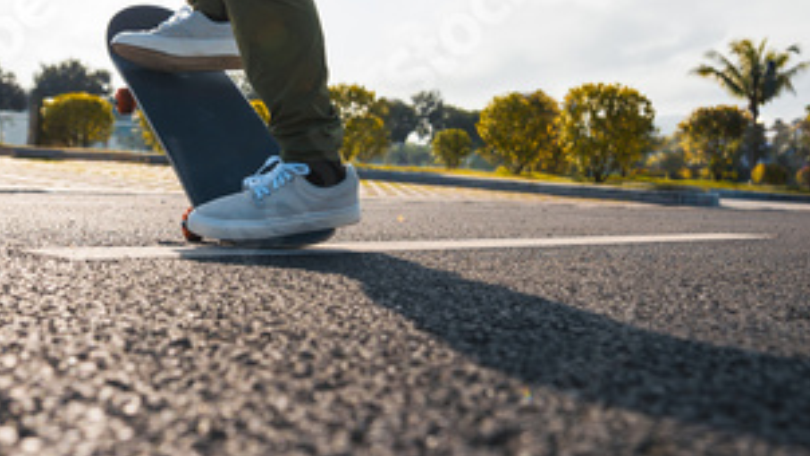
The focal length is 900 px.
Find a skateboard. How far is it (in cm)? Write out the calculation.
Location: (197, 124)
Opposite edges: (113, 17), (296, 245)
Apparent span = √((296 − 113)² + (245 − 17)²) = 292 px
Real span ≈ 52.8 cm
Depth = focal length × real span ÷ apparent span = 900 × 52.8 ÷ 292 = 162.7 cm
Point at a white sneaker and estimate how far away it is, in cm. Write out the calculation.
Location: (277, 207)
Opposite edges: (186, 221), (358, 194)
Apparent span = √((358 − 186)² + (221 − 194)²) = 174 px
Real span ≈ 27.2 cm
Depth = focal length × real span ÷ apparent span = 900 × 27.2 ÷ 174 = 140.7 cm
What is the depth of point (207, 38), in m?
1.602
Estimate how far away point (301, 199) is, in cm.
141.0
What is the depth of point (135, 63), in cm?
164.3
